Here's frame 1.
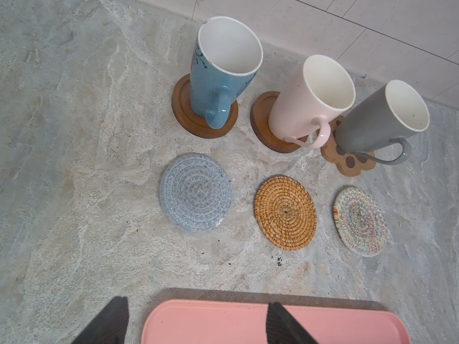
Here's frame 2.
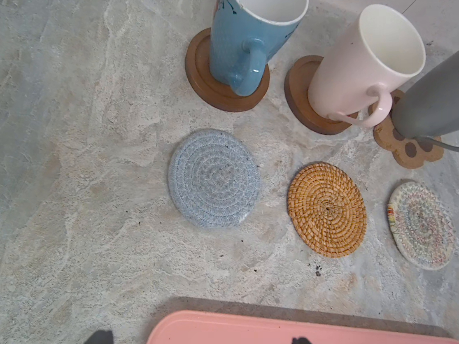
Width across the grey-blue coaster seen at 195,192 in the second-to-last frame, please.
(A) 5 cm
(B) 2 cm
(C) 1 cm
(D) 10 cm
D
